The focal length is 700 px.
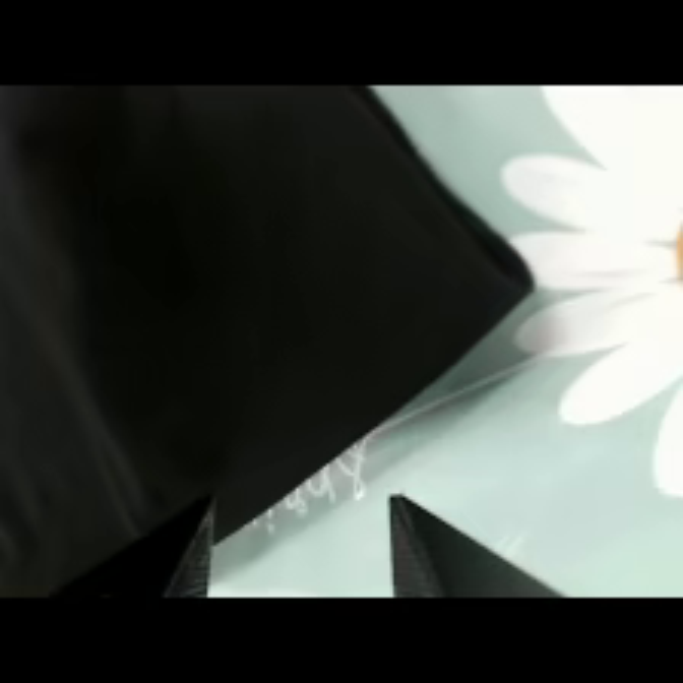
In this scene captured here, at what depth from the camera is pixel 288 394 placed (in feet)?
0.751

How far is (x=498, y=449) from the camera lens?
196 millimetres

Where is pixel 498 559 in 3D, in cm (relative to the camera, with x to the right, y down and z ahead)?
(4.3, 3.9, 15.0)

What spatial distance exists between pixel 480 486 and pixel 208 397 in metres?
0.100

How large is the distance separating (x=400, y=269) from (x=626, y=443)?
7.2cm

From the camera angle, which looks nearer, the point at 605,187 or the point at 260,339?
the point at 605,187

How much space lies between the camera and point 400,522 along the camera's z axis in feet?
0.586

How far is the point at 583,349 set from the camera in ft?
0.564

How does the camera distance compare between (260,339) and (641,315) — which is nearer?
(641,315)

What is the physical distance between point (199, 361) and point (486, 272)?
110 mm

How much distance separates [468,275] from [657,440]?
6.1 centimetres

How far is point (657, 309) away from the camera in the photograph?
159 millimetres

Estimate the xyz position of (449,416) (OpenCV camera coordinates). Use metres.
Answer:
(0.044, 0.011, 0.202)

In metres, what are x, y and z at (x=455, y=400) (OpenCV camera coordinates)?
(0.045, 0.006, 0.199)

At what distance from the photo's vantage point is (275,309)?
220 mm

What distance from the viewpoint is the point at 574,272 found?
0.168 metres

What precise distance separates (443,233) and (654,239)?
1.92 inches

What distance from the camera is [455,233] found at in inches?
7.03

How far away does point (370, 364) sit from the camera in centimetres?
20.7
